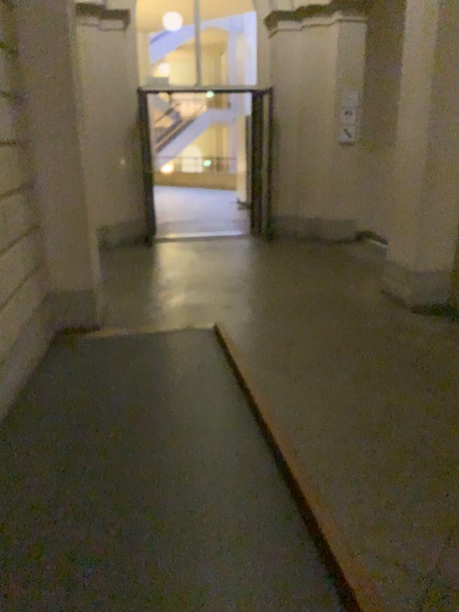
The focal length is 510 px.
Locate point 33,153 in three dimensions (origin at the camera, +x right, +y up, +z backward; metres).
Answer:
(-1.40, 1.05, -3.69)

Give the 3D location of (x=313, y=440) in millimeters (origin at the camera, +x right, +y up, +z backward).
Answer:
(427, -710, -2592)

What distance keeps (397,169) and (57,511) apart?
3806 millimetres

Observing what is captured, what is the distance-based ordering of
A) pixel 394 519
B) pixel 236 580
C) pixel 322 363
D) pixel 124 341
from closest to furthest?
pixel 236 580, pixel 394 519, pixel 322 363, pixel 124 341

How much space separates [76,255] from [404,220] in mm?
2742

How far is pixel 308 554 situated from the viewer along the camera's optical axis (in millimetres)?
1540

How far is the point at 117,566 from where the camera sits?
151 cm

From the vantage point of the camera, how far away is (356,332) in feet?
13.2

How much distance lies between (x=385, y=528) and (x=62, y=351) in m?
2.40

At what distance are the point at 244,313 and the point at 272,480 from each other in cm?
257

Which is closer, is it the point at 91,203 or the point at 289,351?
the point at 289,351

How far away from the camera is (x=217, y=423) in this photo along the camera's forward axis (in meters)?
2.43

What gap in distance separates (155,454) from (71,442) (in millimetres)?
409

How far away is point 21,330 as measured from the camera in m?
2.99

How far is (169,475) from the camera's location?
6.52 feet

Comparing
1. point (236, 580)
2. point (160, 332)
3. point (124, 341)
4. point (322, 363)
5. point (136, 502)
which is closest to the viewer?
point (236, 580)

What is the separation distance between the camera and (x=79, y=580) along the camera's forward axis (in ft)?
4.80

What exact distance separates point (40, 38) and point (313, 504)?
3419 millimetres

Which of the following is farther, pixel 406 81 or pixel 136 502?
pixel 406 81

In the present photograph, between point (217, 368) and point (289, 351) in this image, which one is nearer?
point (217, 368)

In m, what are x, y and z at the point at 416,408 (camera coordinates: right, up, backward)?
(1.05, -0.61, -2.87)

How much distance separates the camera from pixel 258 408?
7.87 feet

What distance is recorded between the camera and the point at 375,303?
4.66m
